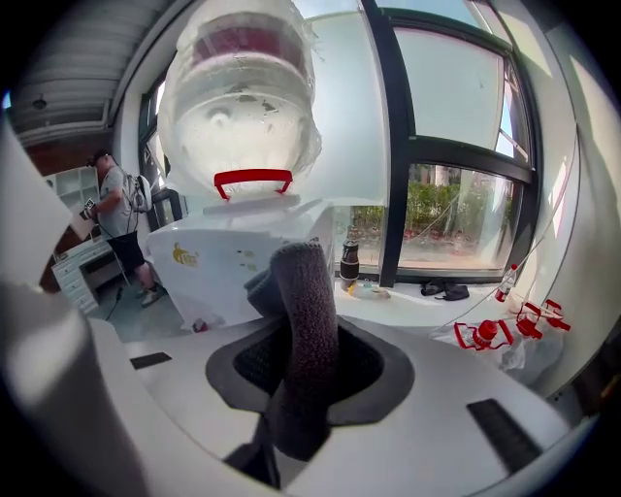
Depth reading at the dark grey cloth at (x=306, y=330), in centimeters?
7.9 centimeters.
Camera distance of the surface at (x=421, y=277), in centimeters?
68.3 centimeters.
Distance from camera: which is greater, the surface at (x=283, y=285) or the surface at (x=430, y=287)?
The surface at (x=430, y=287).
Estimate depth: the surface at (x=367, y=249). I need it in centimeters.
79.5 centimeters.
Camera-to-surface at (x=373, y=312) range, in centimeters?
57.6 centimeters.
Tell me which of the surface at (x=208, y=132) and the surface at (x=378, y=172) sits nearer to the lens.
The surface at (x=208, y=132).
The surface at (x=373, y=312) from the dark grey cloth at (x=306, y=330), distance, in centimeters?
61.3 centimeters.
